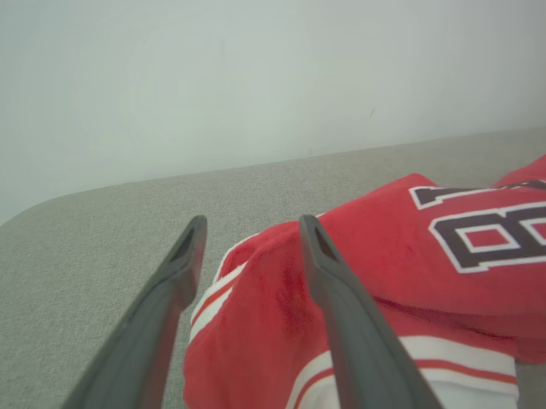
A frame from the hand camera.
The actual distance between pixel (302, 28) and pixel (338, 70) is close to 3.6 inches.
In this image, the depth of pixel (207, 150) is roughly 20.5 inches.
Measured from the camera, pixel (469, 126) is 23.4 inches away.
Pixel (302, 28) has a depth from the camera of 17.8 inches.
